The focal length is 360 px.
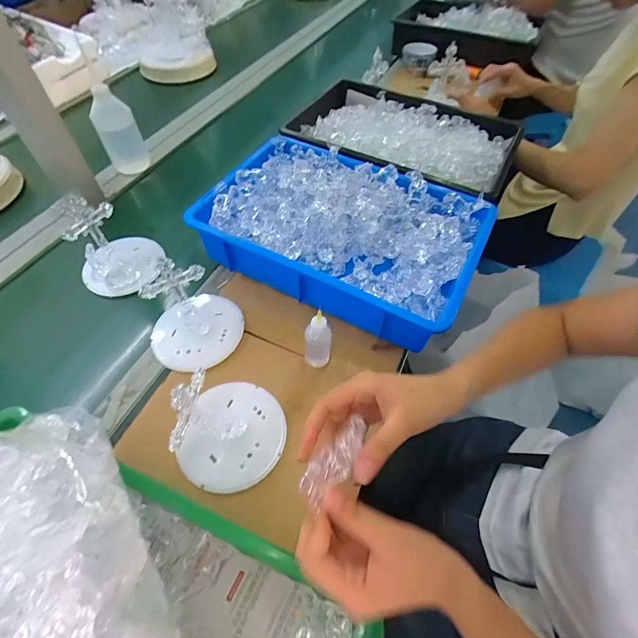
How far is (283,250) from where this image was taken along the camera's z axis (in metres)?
0.535

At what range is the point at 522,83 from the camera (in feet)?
2.889

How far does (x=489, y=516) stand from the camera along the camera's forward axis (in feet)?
1.429

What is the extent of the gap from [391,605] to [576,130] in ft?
3.124

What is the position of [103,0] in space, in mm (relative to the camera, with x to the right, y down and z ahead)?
(-701, -1036, 1168)

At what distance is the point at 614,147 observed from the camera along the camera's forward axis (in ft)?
2.185

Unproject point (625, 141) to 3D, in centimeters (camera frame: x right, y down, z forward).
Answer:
(55.8, -32.4, 65.4)

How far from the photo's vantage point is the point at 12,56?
49.4cm

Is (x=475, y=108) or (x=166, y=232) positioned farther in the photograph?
(x=166, y=232)

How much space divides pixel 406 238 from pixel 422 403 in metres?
0.346

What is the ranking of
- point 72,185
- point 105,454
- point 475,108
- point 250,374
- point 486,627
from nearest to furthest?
1. point 486,627
2. point 105,454
3. point 250,374
4. point 72,185
5. point 475,108

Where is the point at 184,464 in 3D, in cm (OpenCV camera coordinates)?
(-15.2, 16.4, 40.6)

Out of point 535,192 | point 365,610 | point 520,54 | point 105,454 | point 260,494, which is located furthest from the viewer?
point 520,54

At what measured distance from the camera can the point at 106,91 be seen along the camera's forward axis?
66.2 centimetres

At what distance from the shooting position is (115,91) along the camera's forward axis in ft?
3.659

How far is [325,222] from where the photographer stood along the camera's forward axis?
0.557m

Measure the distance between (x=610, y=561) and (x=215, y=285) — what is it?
0.553m

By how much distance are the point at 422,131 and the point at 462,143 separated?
0.256ft

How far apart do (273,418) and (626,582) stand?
0.341m

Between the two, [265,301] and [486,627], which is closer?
[486,627]

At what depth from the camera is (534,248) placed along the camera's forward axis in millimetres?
902

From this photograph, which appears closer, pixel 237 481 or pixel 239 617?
pixel 239 617

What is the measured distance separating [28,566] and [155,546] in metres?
0.180
